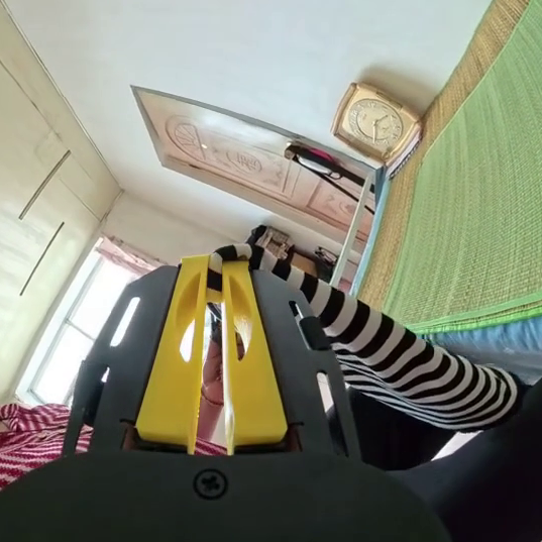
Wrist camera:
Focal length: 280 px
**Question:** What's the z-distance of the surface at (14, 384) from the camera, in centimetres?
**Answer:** 226.1 cm

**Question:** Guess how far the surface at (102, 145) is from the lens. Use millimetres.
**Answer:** 2221 mm

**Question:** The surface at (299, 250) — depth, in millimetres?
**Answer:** 2544 mm

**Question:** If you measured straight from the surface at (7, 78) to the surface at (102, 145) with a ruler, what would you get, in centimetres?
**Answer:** 116.1 cm

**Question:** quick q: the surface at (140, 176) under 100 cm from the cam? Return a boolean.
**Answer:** false

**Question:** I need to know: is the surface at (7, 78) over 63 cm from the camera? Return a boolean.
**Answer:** true

